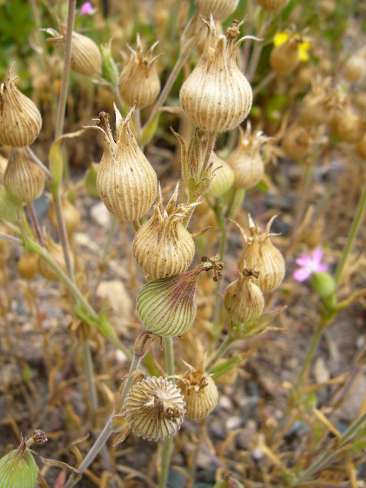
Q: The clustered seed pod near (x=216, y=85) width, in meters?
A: 0.009 m.
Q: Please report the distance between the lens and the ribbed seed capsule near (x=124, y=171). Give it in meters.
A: 0.101 m.
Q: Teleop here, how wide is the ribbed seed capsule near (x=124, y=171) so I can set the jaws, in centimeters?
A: 0.8 cm.
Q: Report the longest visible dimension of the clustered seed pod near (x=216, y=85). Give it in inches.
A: 0.6 in.
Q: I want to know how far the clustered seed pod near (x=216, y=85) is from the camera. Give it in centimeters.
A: 9.9 cm.
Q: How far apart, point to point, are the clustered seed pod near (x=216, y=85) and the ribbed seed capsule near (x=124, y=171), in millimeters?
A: 17 mm.
